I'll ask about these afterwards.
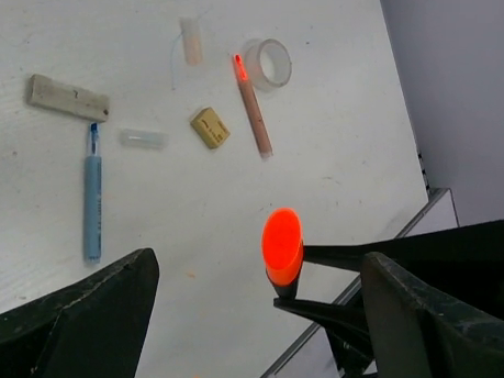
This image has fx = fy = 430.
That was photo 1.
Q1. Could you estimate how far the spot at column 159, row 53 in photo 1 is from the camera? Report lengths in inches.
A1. 15.0 inches

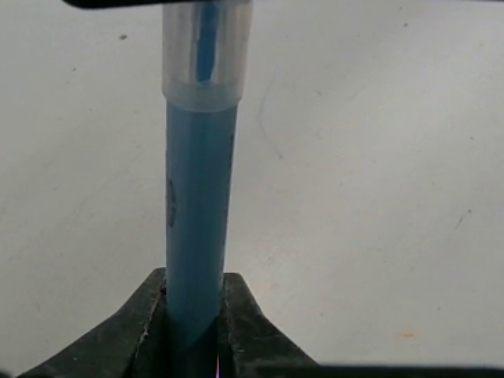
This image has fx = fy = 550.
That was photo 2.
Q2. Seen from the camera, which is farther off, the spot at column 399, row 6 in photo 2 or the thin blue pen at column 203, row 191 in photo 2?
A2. the spot at column 399, row 6 in photo 2

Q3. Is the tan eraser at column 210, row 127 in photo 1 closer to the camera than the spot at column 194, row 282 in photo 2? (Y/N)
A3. N

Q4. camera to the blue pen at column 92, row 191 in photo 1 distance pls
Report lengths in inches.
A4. 12.9 inches

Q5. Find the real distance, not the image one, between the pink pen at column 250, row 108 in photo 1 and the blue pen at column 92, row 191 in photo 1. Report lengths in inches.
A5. 7.2 inches

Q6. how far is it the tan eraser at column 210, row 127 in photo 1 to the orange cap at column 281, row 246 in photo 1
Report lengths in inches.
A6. 9.2 inches

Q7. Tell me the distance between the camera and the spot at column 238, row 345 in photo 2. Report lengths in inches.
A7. 3.6 inches

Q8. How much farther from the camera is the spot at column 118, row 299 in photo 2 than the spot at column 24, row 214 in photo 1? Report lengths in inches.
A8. 2.5 inches

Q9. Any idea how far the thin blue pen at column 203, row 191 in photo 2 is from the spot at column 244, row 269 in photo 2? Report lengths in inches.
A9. 11.8 inches

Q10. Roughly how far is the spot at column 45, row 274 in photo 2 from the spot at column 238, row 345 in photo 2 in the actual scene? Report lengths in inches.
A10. 12.4 inches

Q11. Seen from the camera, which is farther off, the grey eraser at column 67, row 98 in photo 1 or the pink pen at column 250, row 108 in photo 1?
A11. the pink pen

